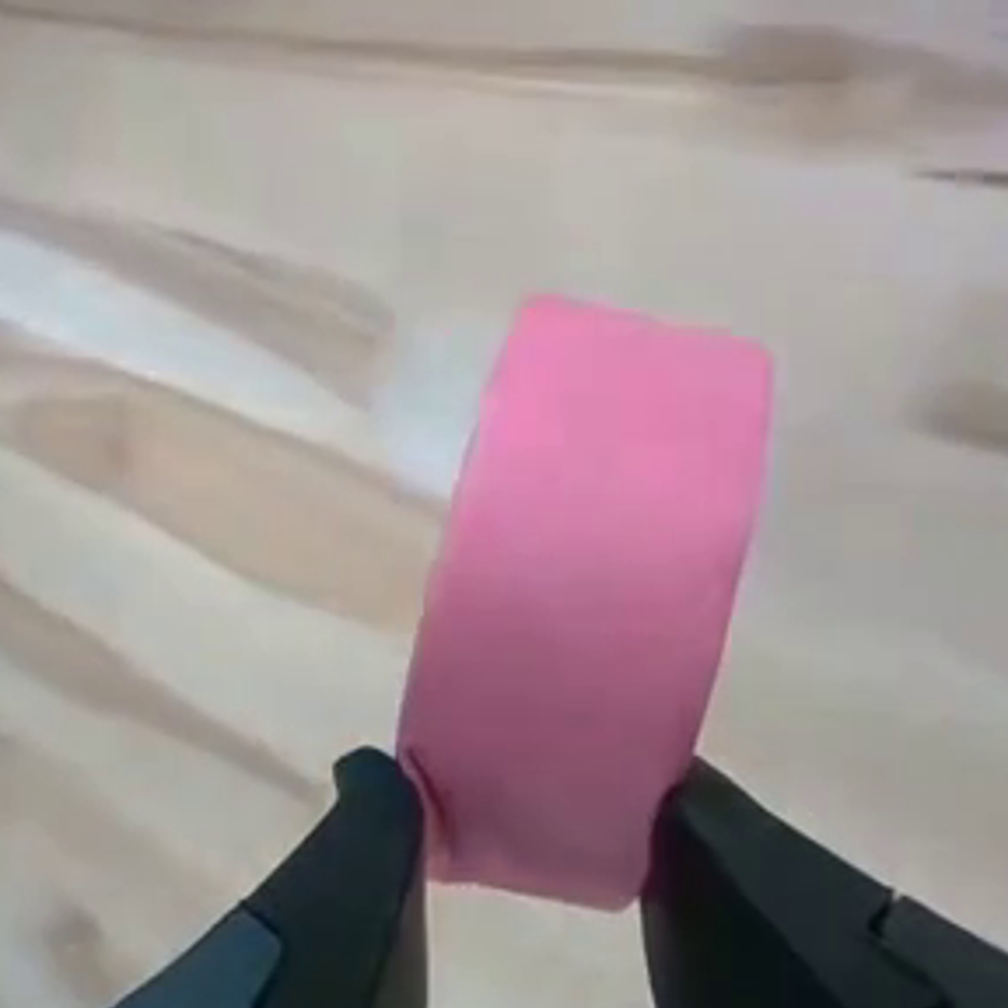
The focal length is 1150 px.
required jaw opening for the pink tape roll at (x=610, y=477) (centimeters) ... 2.4
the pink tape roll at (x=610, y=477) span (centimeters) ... 5.2
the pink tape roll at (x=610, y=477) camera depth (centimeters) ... 9.4
